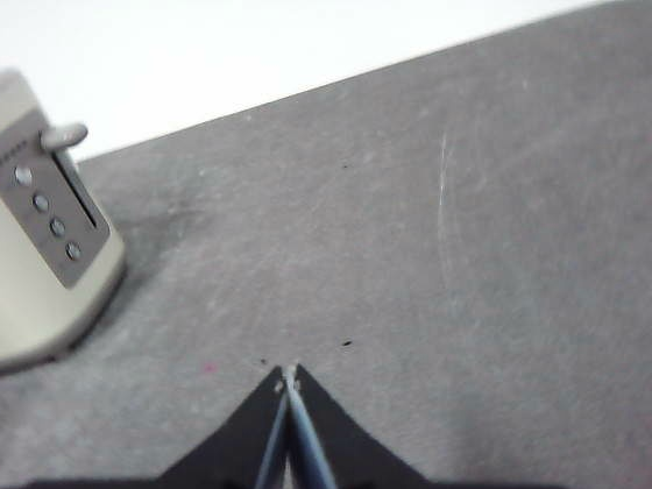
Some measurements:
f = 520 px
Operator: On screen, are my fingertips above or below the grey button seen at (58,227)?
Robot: In the picture, the fingertips are below the grey button seen at (58,227).
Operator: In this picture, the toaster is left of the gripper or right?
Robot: Easy: left.
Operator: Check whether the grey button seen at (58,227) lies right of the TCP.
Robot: no
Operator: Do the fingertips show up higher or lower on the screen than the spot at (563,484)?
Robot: In the frame, the fingertips appear higher than the spot at (563,484).
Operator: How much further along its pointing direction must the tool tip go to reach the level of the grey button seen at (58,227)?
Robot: Roughly 258 millimeters.
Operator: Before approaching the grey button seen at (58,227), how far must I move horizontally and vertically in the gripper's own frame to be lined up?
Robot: Move the gripper 164 millimeters left and 30 millimeters down.
